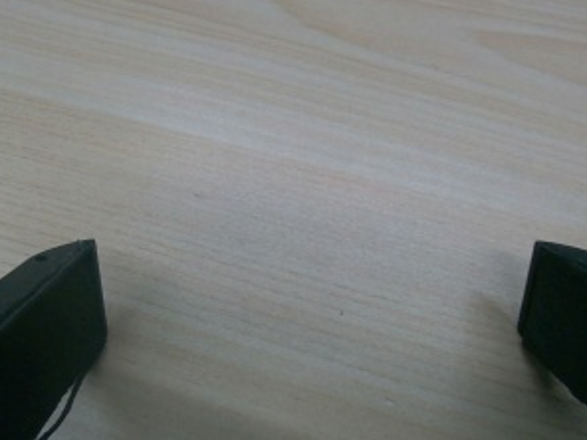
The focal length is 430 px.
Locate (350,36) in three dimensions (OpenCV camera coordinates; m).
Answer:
(0.018, -0.059, 0.141)

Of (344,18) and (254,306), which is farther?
(344,18)

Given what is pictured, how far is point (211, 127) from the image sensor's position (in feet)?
0.399

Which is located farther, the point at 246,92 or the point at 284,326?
the point at 246,92

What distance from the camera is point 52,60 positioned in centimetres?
13.1

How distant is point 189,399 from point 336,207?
57mm

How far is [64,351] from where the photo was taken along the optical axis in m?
0.067

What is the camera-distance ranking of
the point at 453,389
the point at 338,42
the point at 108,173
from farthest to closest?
the point at 338,42 > the point at 108,173 > the point at 453,389

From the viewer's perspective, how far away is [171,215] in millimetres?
109

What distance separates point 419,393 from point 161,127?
94 millimetres

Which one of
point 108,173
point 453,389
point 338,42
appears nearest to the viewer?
point 453,389

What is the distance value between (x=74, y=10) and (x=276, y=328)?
12.6 centimetres

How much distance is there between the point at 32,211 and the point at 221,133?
0.053 meters

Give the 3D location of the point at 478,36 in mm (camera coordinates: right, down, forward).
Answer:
(60, -60, 143)

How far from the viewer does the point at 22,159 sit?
114 mm

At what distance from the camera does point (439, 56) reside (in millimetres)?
138

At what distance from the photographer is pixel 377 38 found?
141mm

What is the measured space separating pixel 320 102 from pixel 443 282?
0.061 meters

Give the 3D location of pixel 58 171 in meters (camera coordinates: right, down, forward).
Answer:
(-0.063, -0.013, 0.113)

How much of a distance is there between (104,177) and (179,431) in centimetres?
6.6

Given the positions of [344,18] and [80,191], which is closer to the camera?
[80,191]

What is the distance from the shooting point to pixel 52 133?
0.119 meters

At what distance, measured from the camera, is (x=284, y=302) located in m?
0.100
